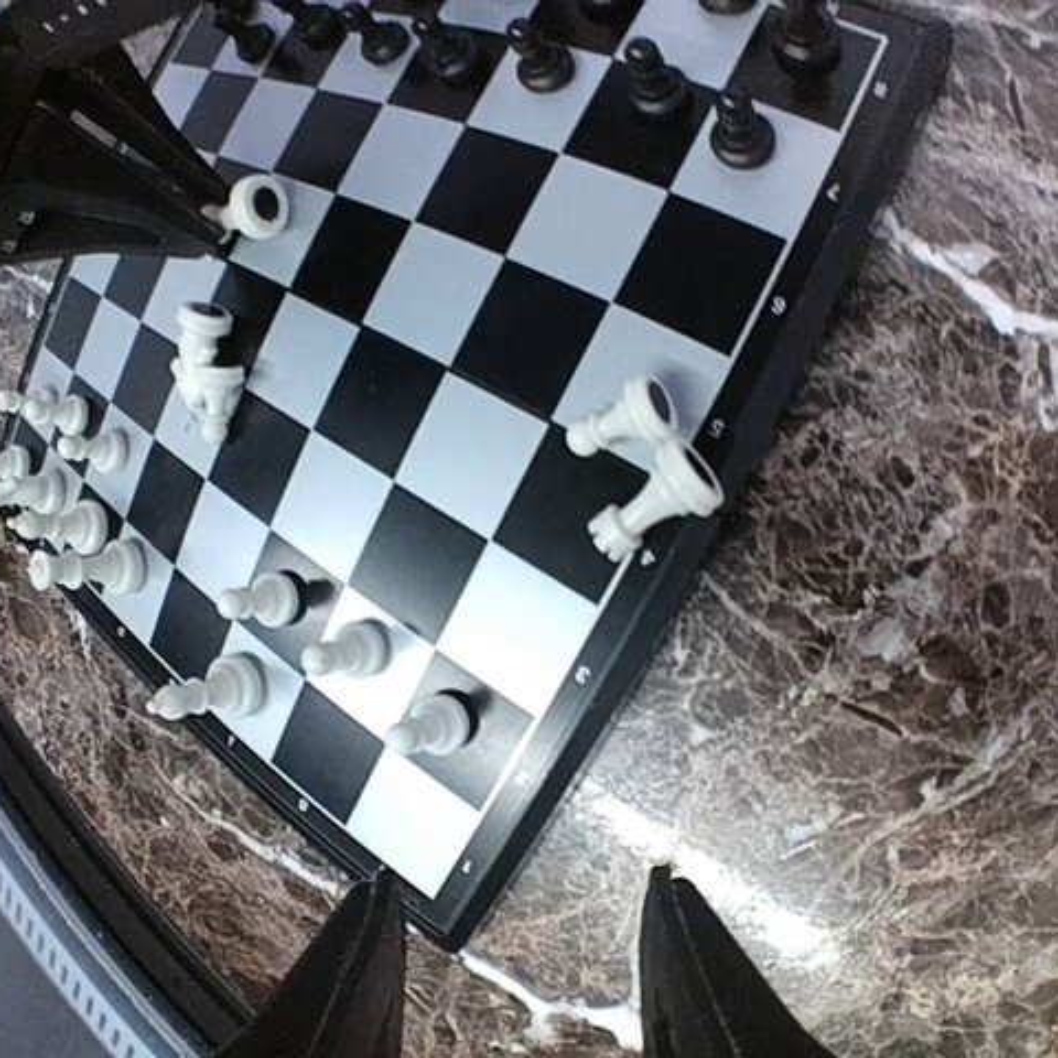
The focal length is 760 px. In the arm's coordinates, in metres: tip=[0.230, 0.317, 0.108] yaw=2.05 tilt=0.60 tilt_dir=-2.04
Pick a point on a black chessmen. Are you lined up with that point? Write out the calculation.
Black chessmen: at (547, 65)
Spot straight below the gripper: (667, 746)
Gap right in the picture ≈ -0.020 m
Gap up in the picture ≈ 0.175 m
Picture right, in the arm's axes = (cos(yaw), sin(yaw)) = (cos(2.05), sin(2.05)) = (-0.461, 0.887)
Picture up, in the arm's axes = (-sin(yaw), cos(yaw)) = (-0.887, -0.461)
Move = gap right × picture right + gap up × picture up = -0.020 × (-0.461, 0.887) + 0.175 × (-0.887, -0.461) = (-0.146, -0.098) m
New position = tip + move = (0.230, 0.317) + (-0.146, -0.098) = (0.084, 0.219) m
Length of the move = √((-0.146)² + (-0.098)²) = 0.176 m
Lined up (within 0.02 m)? 0.176 ≥ 0.02, so no
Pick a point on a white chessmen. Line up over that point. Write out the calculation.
White chessmen: at (234, 688)
Spot straight below the gripper: (667, 746)
Gap right in the picture ≈ -0.120 m
Gap up in the picture ≈ 0.010 m
Picture right, in the arm's axes = (cos(yaw), sin(yaw)) = (cos(2.05), sin(2.05)) = (-0.461, 0.887)
Picture up, in the arm's axes = (-sin(yaw), cos(yaw)) = (-0.887, -0.461)
Move = gap right × picture right + gap up × picture up = -0.120 × (-0.461, 0.887) + 0.010 × (-0.887, -0.461) = (0.046, -0.111) m
New position = tip + move = (0.230, 0.317) + (0.046, -0.111) = (0.276, 0.206) m
Length of the move = √(0.046² + (-0.111)²) = 0.120 m
Lined up already (within 0.02 m)? 0.120 ≥ 0.02, so no
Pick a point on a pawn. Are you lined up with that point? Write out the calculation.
Pawn: at (355, 651)
Spot straight below the gripper: (667, 746)
Gap right in the picture ≈ -0.075 m
Gap up in the picture ≈ 0.024 m
Picture right, in the arm's axes = (cos(yaw), sin(yaw)) = (cos(2.05), sin(2.05)) = (-0.461, 0.887)
Picture up, in the arm's axes = (-sin(yaw), cos(yaw)) = (-0.887, -0.461)
Move = gap right × picture right + gap up × picture up = -0.075 × (-0.461, 0.887) + 0.024 × (-0.887, -0.461) = (0.013, -0.078) m
New position = tip + move = (0.230, 0.317) + (0.013, -0.078) = (0.243, 0.239) m
Length of the move = √(0.013² + (-0.078)²) = 0.079 m
Lined up (within 0.02 m)? 0.079 ≥ 0.02, so no
